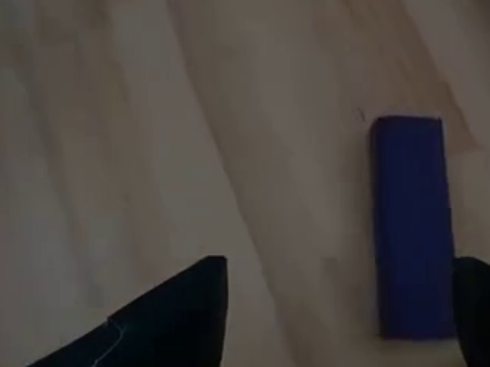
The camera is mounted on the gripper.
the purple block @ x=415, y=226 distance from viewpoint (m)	0.166
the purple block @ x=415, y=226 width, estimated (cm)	2.5
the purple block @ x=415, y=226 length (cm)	7.6
